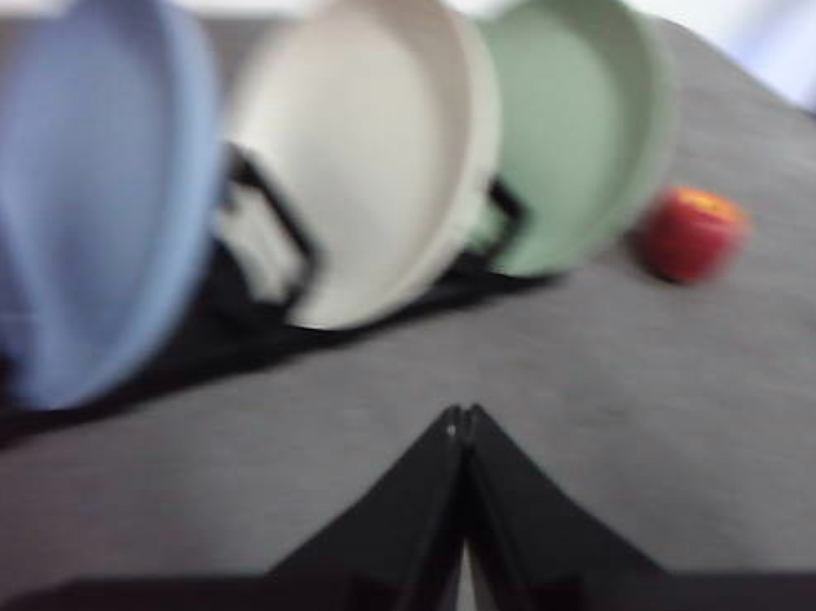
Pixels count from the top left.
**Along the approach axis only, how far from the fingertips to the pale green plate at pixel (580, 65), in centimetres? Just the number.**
41.5

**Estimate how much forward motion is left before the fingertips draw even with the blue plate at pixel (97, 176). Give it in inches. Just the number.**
8.2

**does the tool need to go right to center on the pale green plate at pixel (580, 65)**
yes

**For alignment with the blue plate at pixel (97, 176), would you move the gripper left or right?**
left

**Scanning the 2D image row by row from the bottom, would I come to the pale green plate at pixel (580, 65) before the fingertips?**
no

